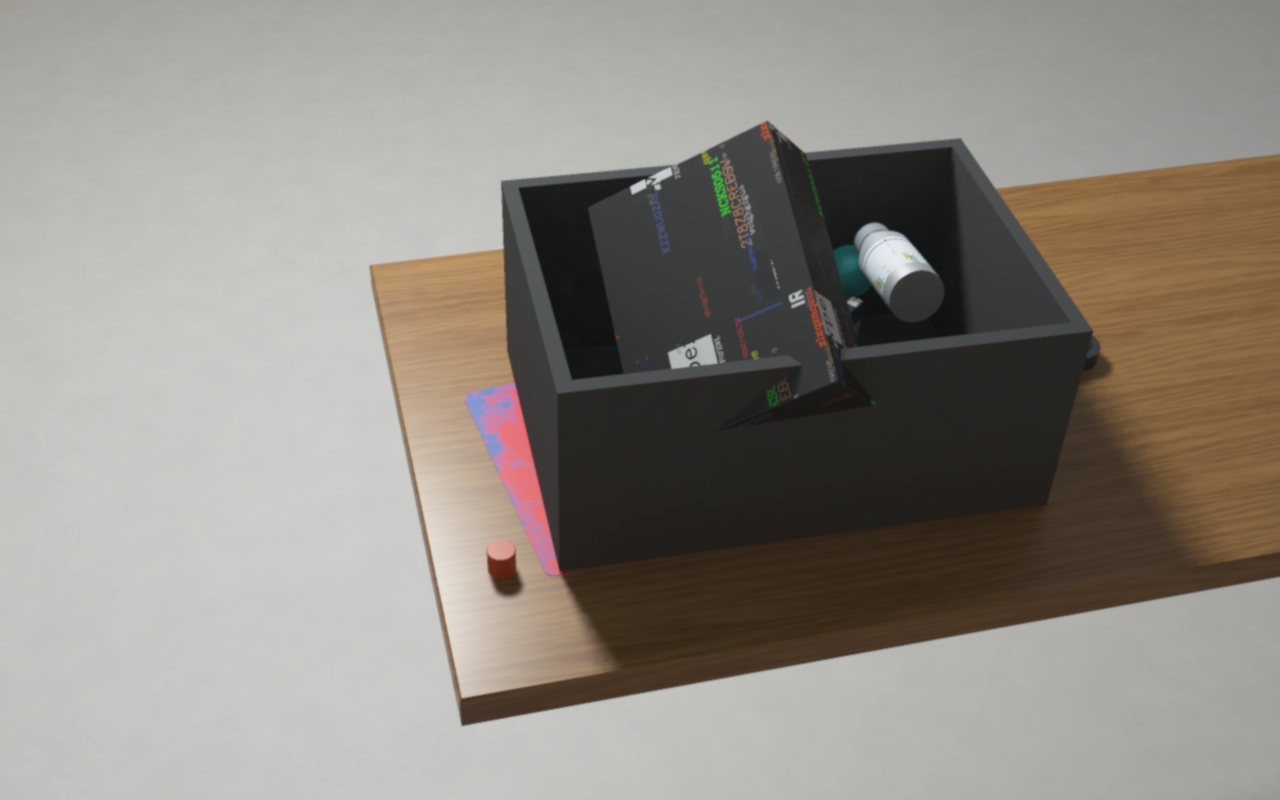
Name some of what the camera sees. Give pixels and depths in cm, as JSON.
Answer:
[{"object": "box", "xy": [731, 274], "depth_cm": 111.8}, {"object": "bottle", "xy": [898, 273], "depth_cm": 119.0}]

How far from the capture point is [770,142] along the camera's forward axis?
1.13 m

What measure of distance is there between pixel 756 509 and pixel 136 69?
2345 millimetres

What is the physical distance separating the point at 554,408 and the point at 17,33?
2.56 meters

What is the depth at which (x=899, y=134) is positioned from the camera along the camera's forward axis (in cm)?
299.8

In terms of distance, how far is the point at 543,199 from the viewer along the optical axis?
48.86 inches

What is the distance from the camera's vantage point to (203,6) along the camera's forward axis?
331.7 cm

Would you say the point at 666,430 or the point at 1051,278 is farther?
the point at 1051,278

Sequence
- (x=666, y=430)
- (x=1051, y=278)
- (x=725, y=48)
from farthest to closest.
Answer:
(x=725, y=48)
(x=1051, y=278)
(x=666, y=430)

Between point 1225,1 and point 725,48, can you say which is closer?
point 725,48

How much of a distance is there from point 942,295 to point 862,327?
0.18 meters

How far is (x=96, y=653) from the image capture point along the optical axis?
1994 mm

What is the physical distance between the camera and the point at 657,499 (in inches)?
44.37

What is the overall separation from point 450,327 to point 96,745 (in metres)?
0.85

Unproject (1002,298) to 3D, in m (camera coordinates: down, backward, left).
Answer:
(-0.079, -1.228, -0.281)

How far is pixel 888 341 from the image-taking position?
4.477 ft

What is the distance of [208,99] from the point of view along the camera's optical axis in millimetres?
3030

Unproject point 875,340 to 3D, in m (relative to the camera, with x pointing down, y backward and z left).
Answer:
(-0.051, -1.365, -0.203)
